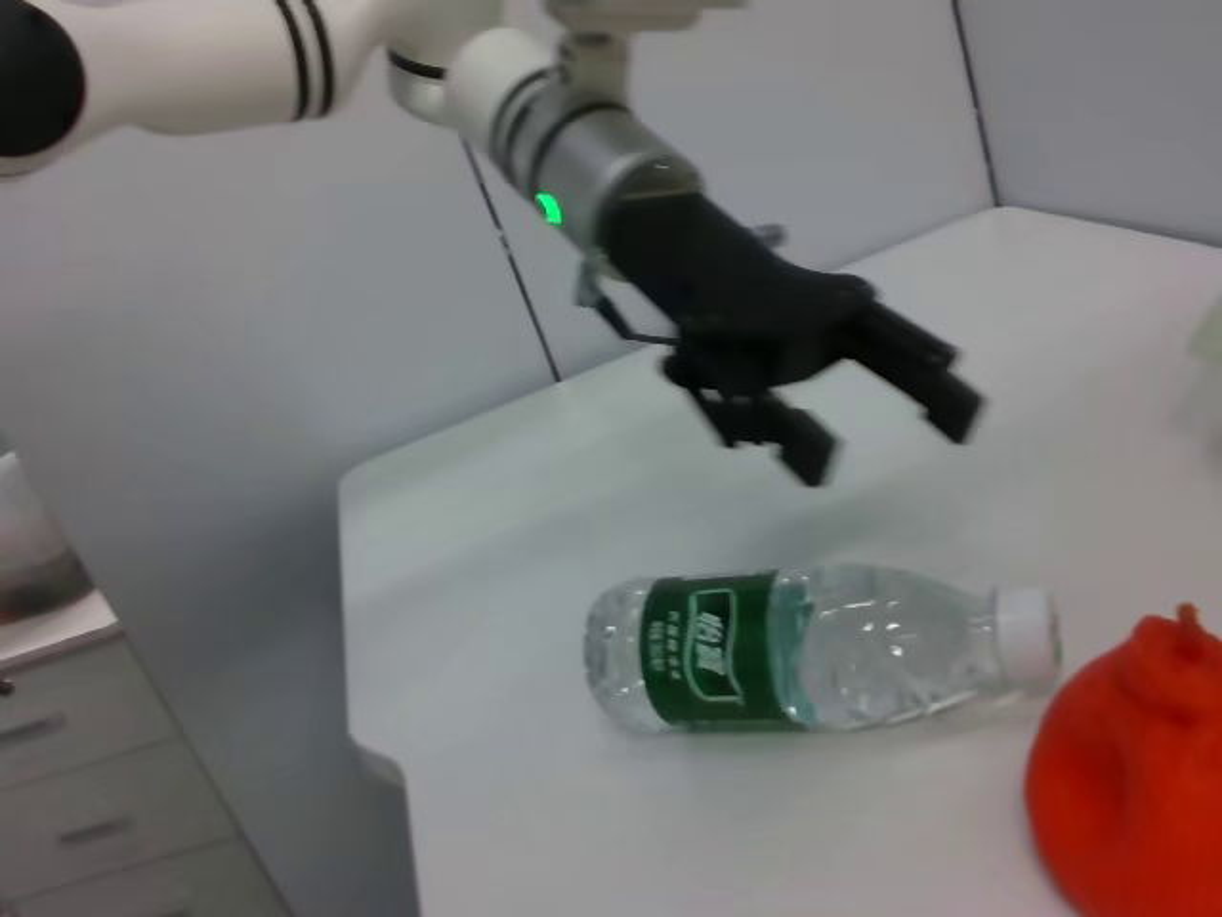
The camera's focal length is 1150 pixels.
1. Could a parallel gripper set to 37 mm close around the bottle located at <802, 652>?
no
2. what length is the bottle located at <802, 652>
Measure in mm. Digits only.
181
